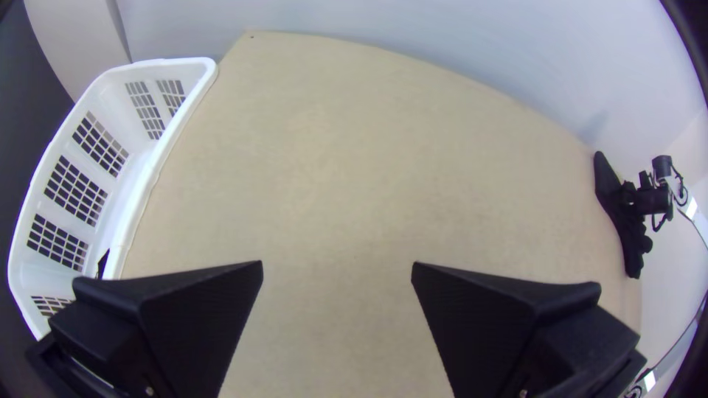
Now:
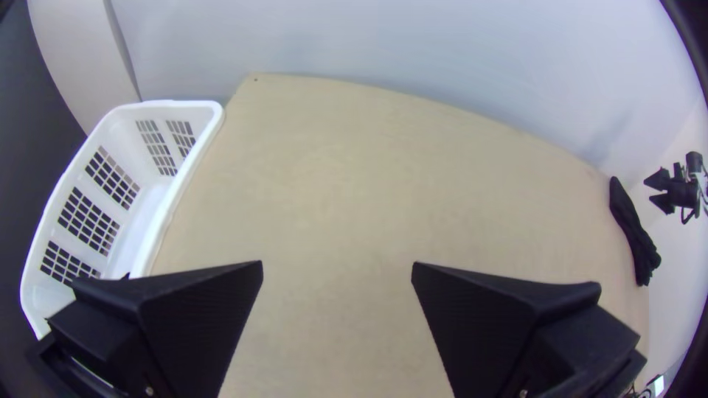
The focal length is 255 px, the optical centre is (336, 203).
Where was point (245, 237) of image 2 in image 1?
[232, 201]
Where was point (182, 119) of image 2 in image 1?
[173, 77]
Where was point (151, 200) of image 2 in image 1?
[139, 166]
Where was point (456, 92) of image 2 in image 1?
[463, 64]
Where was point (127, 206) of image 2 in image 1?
[116, 173]
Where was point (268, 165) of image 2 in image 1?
[261, 124]
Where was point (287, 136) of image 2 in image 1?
[282, 95]
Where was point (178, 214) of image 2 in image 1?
[163, 176]
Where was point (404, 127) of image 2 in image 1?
[408, 93]
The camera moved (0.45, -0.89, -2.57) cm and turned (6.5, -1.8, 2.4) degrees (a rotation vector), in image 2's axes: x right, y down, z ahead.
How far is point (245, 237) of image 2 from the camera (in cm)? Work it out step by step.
Same point in image 1: (232, 201)
Lens distortion: small
With the camera's turn undone = (232, 201) rotated by (-6.5, 1.8, -2.4) degrees = (241, 234)
Disparity in x = 241 − 245 = -4 px, too small to triangulate
Depth by eye ≈ 29.5 cm
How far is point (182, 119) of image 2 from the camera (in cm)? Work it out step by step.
Same point in image 1: (173, 77)
Lens distortion: too large to triangulate
Depth by eye ≈ 42.9 cm
